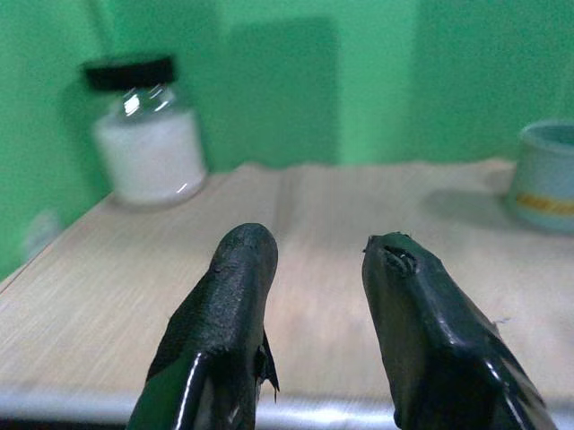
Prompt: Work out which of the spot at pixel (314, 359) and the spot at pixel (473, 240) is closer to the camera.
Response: The closer one is the spot at pixel (314, 359).

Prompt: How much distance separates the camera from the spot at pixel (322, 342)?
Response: It's roughly 245 mm from the lens.

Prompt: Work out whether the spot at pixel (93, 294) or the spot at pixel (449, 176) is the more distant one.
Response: The spot at pixel (449, 176) is the more distant one.

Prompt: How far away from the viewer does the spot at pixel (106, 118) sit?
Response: Depth: 379 mm.

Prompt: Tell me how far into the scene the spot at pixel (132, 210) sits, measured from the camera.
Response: Roughly 415 mm.

